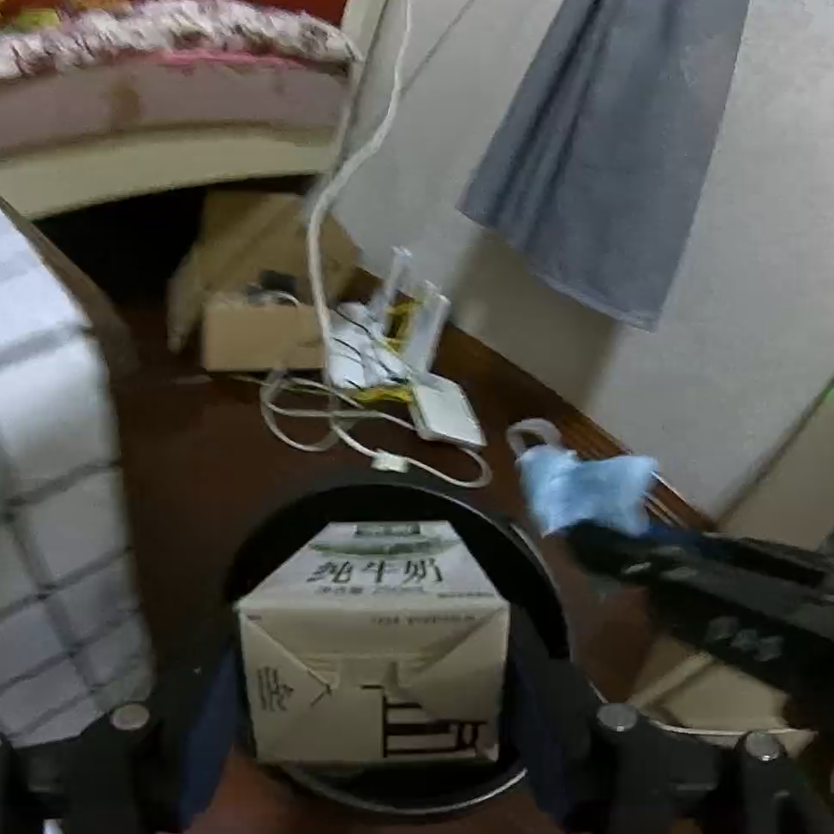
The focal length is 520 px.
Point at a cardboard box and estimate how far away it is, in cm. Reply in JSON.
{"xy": [377, 638], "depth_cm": 9.1}
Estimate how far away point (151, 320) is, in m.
0.857
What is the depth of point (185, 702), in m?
0.078
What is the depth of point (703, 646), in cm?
10.9
